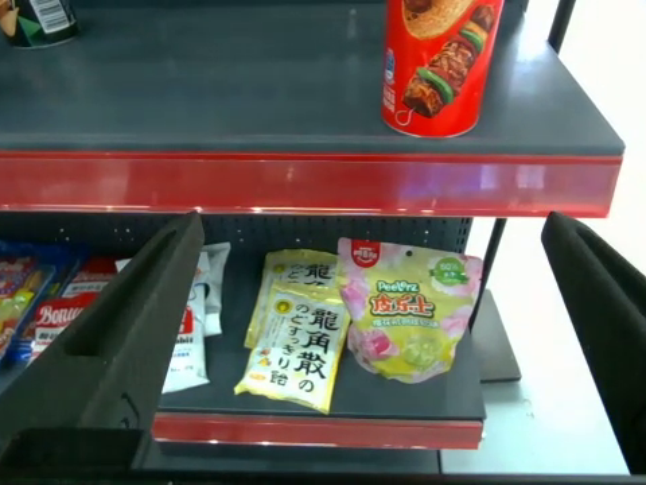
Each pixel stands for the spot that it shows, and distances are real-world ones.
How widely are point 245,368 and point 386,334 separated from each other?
0.702 ft

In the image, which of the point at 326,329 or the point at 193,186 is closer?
the point at 193,186

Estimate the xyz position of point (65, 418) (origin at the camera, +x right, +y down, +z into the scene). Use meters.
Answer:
(-0.038, 0.026, 0.065)

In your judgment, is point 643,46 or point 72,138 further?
point 643,46

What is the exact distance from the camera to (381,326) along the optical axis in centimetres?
57.4

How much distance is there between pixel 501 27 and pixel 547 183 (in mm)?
219

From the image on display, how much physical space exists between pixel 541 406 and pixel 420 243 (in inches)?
27.94

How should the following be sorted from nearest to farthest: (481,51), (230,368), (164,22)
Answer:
(481,51), (164,22), (230,368)

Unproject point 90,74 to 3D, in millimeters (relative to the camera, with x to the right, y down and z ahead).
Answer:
(-196, -141, 372)

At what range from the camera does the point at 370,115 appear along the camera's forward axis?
300 mm

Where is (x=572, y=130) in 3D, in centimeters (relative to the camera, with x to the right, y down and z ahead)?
(16.1, -7.3, 27.9)

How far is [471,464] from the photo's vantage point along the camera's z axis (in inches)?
41.54

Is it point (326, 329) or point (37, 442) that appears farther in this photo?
point (326, 329)

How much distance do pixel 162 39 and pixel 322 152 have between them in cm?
26.4

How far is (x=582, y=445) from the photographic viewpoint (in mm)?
1078

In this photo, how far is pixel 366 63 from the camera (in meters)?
0.369

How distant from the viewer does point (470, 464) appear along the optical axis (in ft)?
3.462

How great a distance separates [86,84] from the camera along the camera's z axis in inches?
14.07

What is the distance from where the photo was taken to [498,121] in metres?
0.288

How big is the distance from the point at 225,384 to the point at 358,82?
45.9 cm

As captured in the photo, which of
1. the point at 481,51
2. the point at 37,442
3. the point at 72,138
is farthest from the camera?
the point at 72,138

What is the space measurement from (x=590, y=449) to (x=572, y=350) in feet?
0.916

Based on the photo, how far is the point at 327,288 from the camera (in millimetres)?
710
